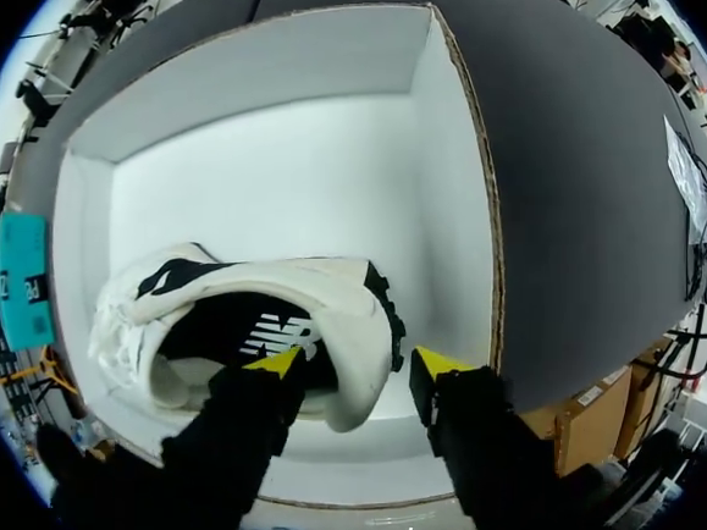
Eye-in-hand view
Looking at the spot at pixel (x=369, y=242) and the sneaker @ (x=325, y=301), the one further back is the spot at pixel (x=369, y=242).
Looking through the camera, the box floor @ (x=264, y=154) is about 0.197 m away.
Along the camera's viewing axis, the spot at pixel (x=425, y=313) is 0.191 m out.
